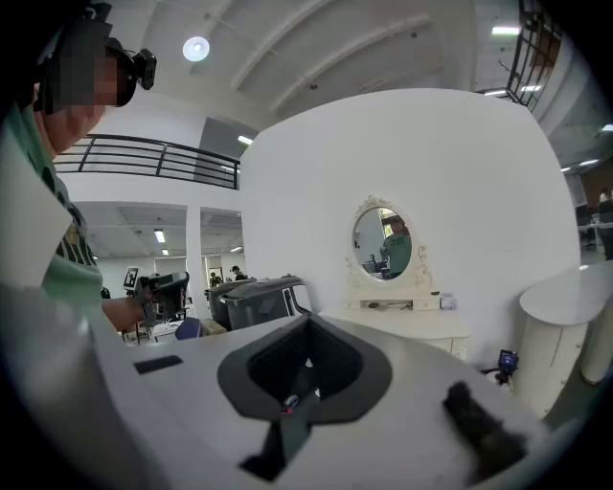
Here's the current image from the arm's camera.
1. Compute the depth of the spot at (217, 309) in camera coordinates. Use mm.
1302
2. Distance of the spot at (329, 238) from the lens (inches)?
53.6
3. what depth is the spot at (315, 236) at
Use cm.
147.0
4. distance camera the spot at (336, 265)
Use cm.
131.3
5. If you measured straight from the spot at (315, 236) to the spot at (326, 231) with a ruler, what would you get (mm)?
143
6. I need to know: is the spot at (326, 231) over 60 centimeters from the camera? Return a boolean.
true
